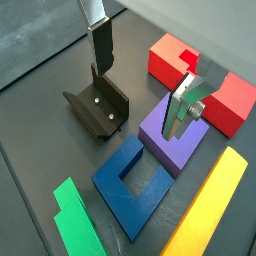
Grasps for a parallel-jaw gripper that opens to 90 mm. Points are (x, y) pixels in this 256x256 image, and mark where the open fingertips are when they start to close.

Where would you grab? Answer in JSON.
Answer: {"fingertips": [[105, 218], [130, 187]]}

